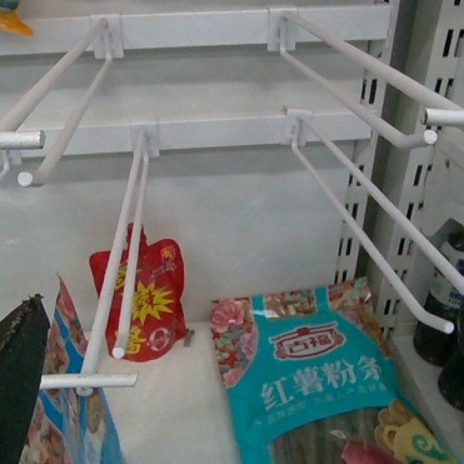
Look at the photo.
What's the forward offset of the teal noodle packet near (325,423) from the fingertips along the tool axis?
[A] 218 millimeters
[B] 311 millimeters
A
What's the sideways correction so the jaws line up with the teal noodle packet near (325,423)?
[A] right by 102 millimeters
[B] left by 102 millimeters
A
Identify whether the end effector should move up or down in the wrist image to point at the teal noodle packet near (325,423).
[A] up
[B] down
B
